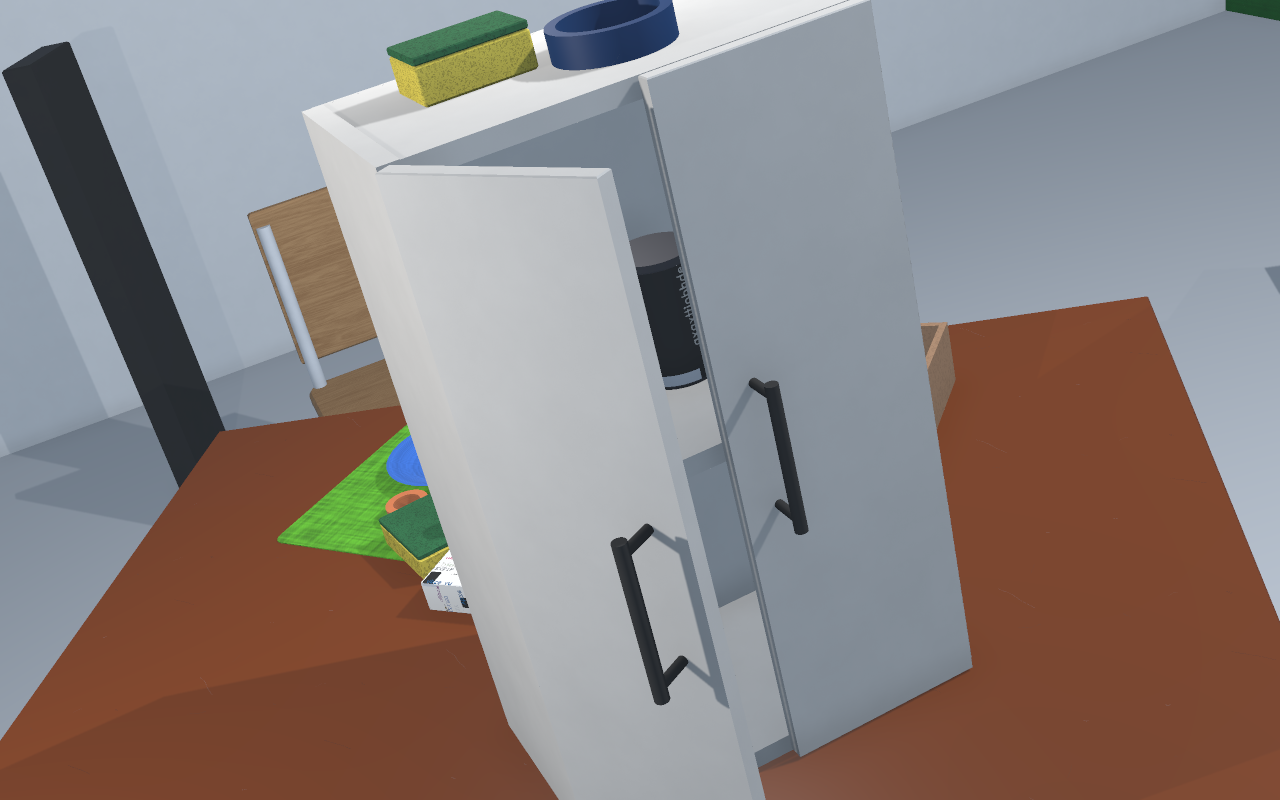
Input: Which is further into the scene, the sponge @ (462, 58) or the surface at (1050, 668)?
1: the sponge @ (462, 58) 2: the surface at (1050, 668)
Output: 2
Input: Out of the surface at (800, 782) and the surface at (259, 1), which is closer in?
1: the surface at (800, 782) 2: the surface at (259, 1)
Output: 1
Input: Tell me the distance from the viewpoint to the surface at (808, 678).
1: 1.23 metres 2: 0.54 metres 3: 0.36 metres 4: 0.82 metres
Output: 1
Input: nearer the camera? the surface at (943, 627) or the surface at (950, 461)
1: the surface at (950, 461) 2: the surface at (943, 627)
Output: 2
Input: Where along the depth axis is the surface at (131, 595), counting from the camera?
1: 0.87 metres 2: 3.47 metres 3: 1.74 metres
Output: 3
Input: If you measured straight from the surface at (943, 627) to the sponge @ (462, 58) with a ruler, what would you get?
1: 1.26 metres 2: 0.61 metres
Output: 2
